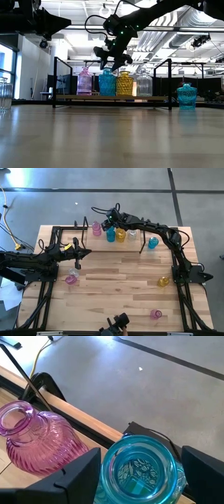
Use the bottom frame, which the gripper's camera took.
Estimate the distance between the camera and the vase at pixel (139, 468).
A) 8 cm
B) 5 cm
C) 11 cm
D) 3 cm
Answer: C)
